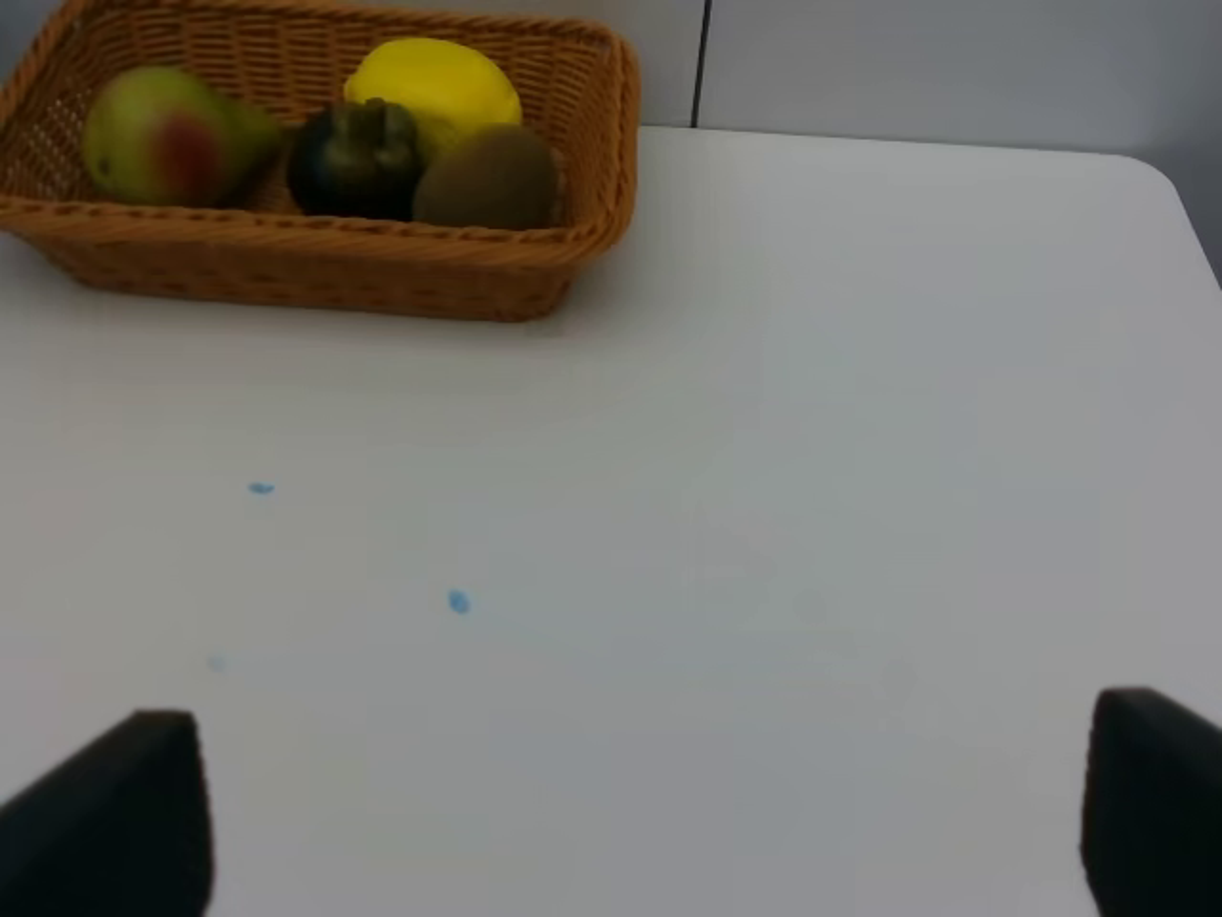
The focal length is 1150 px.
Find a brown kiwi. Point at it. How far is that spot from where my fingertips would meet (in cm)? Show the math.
Where the fingertips would meet: pixel (652, 763), depth ≈ 12.0 cm
Brown kiwi: pixel (499, 182), depth ≈ 55.7 cm
Ahead = object depth - fingertip depth = 55.7 - 12.0 = 43.7 cm
Right of the fingertips ≈ -5.7 cm
Down from the fingertips ≈ -16.9 cm
Distance = √(ahead² + right² + down²) = √(43.7² + (-5.7)² + (-16.9)²) = 47.2 cm
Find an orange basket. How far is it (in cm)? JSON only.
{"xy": [281, 56], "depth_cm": 64.7}
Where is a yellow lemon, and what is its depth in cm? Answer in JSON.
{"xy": [455, 94], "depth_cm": 59.6}
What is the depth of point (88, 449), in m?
0.52
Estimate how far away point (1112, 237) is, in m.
0.67
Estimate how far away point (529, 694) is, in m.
0.44
